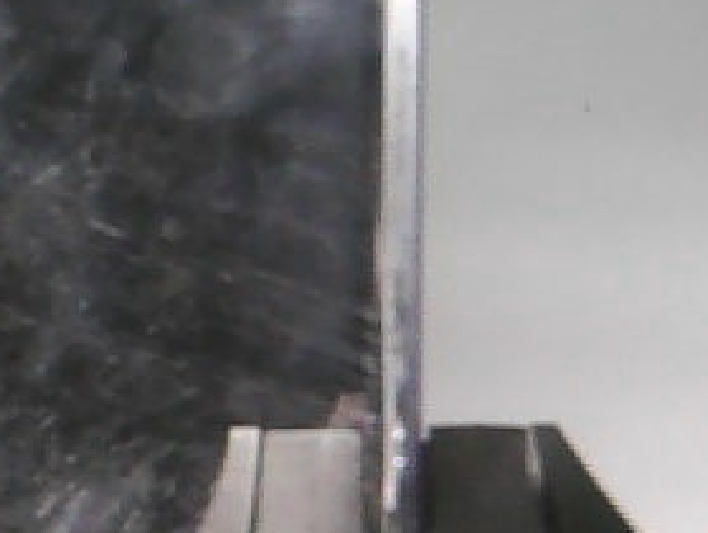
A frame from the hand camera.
For point [62, 143] and point [529, 315], which is farther from the camera?
A. point [529, 315] B. point [62, 143]
=> A
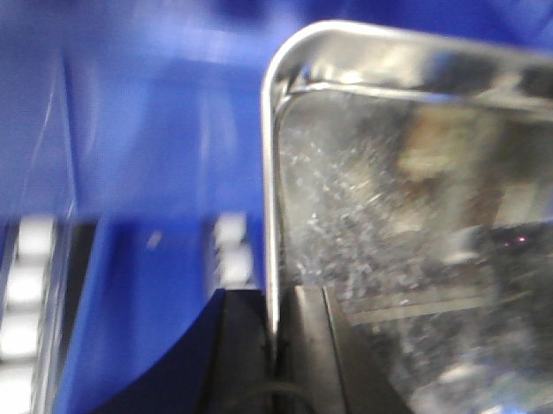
For point [214, 296] and point [455, 276], which is farther from the camera?
A. point [214, 296] B. point [455, 276]
=> B
